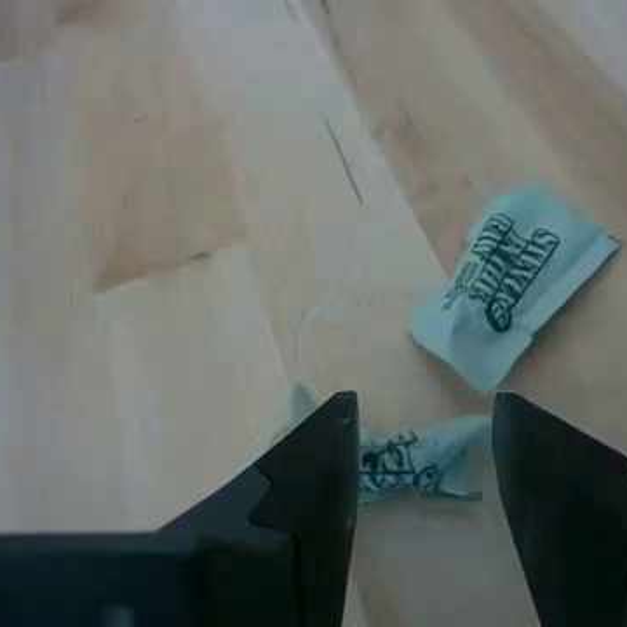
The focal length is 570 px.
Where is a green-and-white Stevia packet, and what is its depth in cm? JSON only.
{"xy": [539, 249], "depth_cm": 13.7}
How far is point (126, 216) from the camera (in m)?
0.164
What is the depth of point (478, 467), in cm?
11.8
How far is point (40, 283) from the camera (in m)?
0.156
